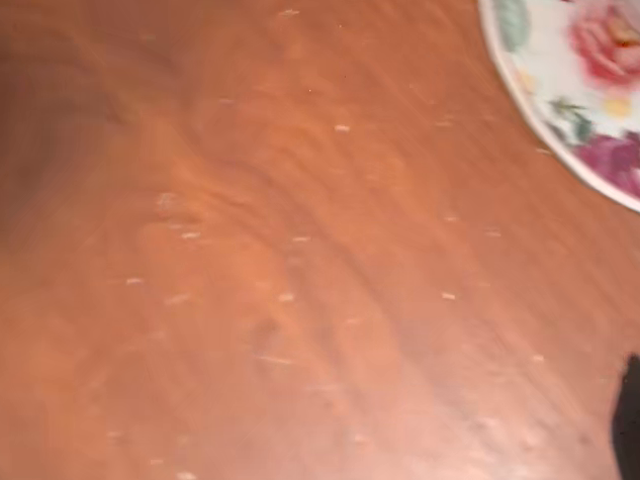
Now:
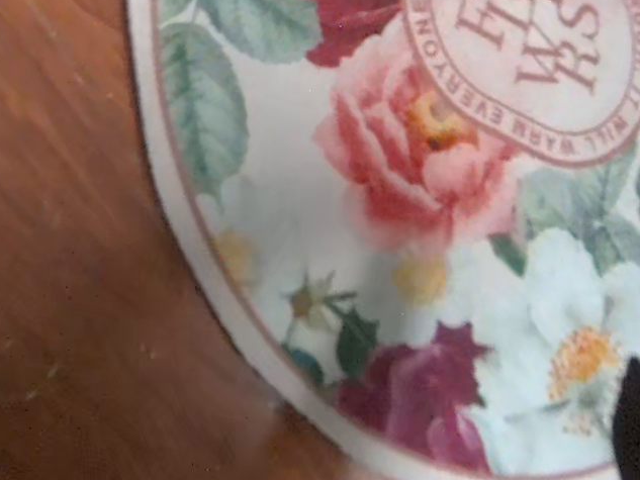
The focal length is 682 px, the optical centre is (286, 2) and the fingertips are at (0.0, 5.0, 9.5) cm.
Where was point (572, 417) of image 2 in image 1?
out of view
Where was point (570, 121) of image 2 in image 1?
out of view
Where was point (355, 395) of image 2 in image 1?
[583, 152]
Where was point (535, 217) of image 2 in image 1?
out of view
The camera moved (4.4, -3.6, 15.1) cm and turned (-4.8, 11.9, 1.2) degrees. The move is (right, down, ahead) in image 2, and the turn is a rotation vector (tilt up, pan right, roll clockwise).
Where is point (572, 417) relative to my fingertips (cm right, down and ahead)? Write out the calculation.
Same point in image 1: out of view, so can't triangulate
Estimated depth ≈ 13.7 cm
Right of the camera ≈ 5.8 cm
Down from the camera ≈ 7.8 cm
Offset = (right, down, depth) - fingertips = (5.8, 7.8, 13.7) - (0.0, 5.0, 9.5) = (5.8, 2.8, 4.2) cm
Would the fingertips close on that exact spot? no
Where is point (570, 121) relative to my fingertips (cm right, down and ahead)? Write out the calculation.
Same point in image 1: out of view, so can't triangulate
Estimated depth ≈ 15.1 cm
Right of the camera = (x - centre x) * depth / focal length = (570 - 286) * 15.1 / 682 = 6.3 cm
Down from the camera = (y - centre y) * depth / focal length = (121 - 2) * 15.1 / 682 = 2.6 cm
Offset = (right, down, depth) - fingertips = (6.3, 2.6, 15.1) - (0.0, 5.0, 9.5) = (6.3, -2.4, 5.6) cm
Would the fingertips close on that exact spot? no
